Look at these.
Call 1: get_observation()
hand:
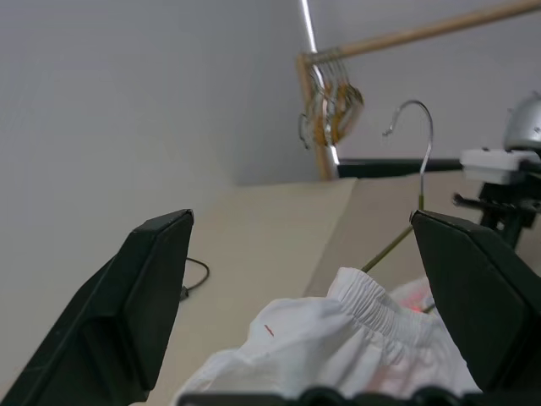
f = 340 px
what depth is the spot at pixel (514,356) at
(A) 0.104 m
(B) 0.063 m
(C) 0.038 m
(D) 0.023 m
(B)
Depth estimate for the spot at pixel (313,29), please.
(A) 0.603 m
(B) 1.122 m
(B)
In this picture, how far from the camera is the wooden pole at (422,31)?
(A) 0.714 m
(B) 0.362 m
(A)
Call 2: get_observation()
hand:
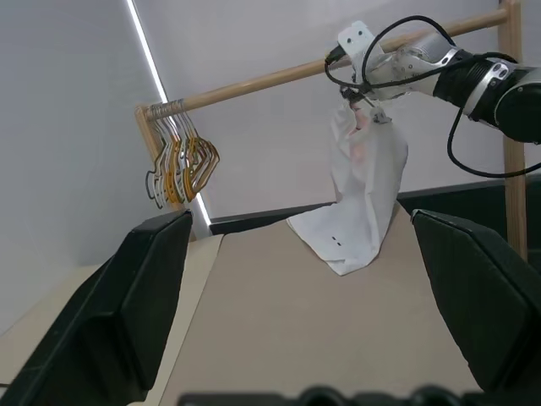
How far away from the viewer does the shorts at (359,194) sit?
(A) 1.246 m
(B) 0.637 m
(B)
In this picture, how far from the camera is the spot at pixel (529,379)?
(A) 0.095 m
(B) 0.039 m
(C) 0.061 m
(C)
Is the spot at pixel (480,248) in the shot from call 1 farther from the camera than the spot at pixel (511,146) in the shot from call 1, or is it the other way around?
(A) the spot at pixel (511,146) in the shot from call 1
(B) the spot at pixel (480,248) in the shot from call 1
(A)
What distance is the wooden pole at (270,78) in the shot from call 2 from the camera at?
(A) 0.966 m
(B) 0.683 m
(B)
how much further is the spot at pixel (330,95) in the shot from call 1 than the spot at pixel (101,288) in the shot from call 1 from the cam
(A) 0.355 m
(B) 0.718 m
(B)
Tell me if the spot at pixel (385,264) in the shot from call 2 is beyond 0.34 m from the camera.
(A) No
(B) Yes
(B)
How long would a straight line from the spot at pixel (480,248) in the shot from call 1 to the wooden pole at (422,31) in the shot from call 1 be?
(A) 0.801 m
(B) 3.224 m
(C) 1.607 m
(A)
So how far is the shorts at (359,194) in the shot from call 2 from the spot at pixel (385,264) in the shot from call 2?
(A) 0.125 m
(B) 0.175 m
(B)
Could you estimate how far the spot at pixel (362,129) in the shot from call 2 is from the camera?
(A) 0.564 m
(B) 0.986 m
(A)
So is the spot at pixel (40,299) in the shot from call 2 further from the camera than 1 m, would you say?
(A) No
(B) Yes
(A)
